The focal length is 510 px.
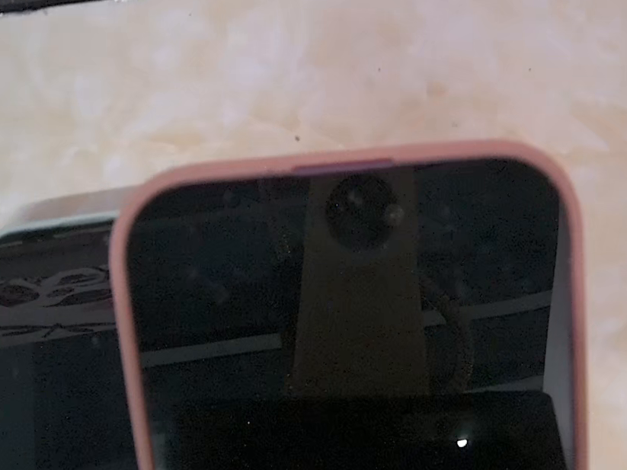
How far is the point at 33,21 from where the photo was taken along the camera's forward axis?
22.3cm

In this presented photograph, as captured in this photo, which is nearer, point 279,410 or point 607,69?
point 279,410

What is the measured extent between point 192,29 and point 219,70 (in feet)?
0.066

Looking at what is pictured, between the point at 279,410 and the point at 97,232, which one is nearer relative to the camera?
the point at 279,410

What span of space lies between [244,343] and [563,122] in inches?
6.17

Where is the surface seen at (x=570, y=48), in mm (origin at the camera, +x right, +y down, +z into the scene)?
(100, -67, 196)

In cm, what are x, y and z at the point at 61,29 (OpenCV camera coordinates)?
(-9.5, -7.2, 22.1)

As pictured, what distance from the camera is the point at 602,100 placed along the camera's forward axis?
0.189m

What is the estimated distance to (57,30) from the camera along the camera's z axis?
221 millimetres

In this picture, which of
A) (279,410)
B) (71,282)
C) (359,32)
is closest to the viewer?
(279,410)

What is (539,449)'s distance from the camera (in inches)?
3.17

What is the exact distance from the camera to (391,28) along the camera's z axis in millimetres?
207

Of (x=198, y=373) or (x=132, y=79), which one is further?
(x=132, y=79)

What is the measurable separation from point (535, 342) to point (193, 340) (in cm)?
5.9

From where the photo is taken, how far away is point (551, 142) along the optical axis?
187 millimetres

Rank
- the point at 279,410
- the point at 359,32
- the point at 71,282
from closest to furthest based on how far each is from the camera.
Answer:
the point at 279,410 → the point at 71,282 → the point at 359,32

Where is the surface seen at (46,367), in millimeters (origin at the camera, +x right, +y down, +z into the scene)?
(-85, 41, 174)

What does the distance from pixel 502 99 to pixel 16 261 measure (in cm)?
17.9

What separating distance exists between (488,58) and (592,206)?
66mm

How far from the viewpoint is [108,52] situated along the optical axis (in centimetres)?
21.7

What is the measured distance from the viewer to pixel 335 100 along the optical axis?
0.201m

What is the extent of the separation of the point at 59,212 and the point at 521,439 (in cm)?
17.8

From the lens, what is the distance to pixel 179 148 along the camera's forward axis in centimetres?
20.2
